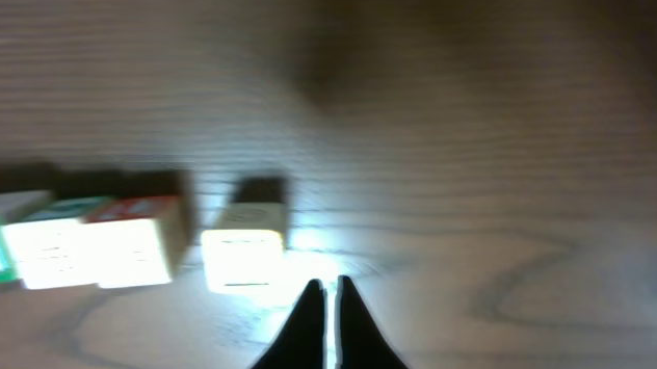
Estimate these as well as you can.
Camera distance of the point at (137, 56) in centimeters?
Answer: The point at (137, 56) lies at roughly 14 centimeters from the camera.
Find the distance between the point at (234, 219) and the camera. (in centimeters)
Answer: The point at (234, 219) lies at roughly 15 centimeters from the camera.
For this image, is the camera closer to the point at (307, 346) or not, when compared with the point at (386, 103)?
Answer: yes
